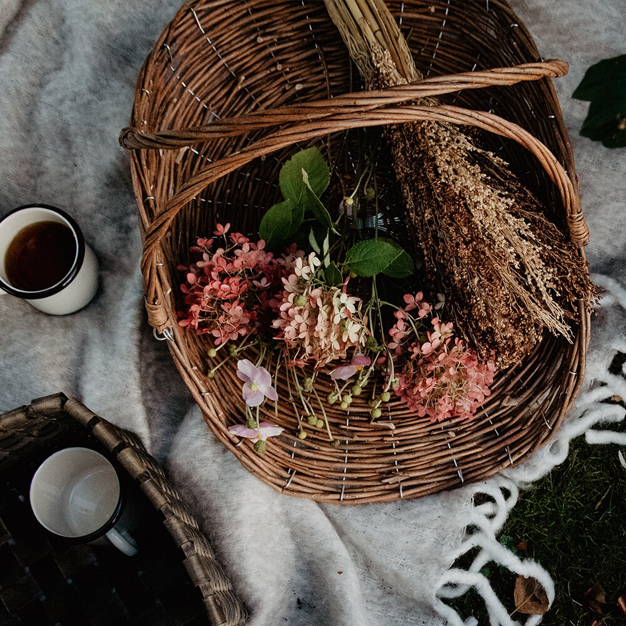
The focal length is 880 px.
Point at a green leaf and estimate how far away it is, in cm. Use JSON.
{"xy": [374, 257], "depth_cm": 73.2}
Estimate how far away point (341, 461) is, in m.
0.83
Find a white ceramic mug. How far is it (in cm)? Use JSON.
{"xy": [81, 499], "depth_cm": 79.9}
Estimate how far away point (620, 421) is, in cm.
92.8
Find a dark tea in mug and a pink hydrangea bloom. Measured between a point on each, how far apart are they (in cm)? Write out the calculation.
Dark tea in mug: pixel (40, 255), depth ~ 81.1 cm
Pink hydrangea bloom: pixel (231, 287), depth ~ 72.5 cm
Difference across the image ~ 18.7 cm
Depth difference = 81.1 - 72.5 = 8.6 cm
Straight-line distance = sqrt(difference across the image**2 + depth difference**2) = sqrt(18.7**2 + 8.6**2) = 20.6 cm
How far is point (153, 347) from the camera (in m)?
0.86
